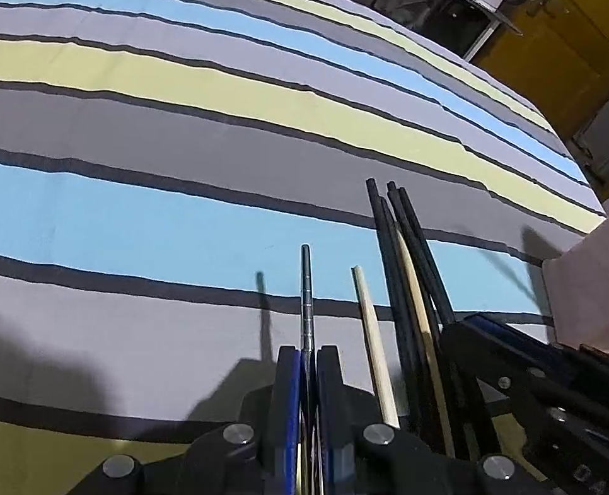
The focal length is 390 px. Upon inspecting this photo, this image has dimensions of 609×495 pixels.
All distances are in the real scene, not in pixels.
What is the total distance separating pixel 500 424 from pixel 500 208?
170 millimetres

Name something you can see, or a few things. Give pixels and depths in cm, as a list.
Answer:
- thin metal chopstick (305, 294): 14.4 cm

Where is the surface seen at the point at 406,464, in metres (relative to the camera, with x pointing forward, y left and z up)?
(0.067, -0.020, -0.044)

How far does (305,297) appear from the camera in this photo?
14.4cm

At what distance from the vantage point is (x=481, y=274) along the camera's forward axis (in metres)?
0.22

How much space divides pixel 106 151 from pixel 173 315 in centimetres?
8.4

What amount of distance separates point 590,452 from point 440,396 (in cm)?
8.0

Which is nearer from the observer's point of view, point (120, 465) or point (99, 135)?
point (120, 465)

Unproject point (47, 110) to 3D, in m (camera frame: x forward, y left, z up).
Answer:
(0.154, 0.129, 0.069)

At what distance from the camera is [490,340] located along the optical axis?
0.14 metres

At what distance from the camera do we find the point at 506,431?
0.538 ft

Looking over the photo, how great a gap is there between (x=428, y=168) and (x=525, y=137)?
256 mm

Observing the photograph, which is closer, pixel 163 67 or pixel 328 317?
pixel 328 317

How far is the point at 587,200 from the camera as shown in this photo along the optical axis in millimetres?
414

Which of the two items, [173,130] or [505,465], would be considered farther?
[173,130]

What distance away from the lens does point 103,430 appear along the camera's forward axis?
0.10 m

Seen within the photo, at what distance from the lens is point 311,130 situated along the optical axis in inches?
8.78

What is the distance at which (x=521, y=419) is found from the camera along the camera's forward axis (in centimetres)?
11.7
